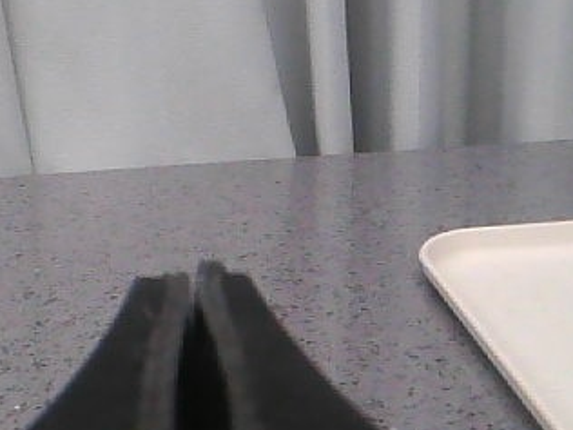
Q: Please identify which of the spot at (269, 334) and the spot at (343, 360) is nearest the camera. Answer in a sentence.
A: The spot at (269, 334) is in front.
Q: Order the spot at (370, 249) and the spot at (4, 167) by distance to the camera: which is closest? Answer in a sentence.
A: The spot at (370, 249) sits closer.
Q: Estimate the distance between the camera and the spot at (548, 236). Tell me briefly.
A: About 0.466 m from the camera.
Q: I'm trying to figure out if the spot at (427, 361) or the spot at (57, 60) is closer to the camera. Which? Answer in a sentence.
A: The spot at (427, 361) is nearer the lens.
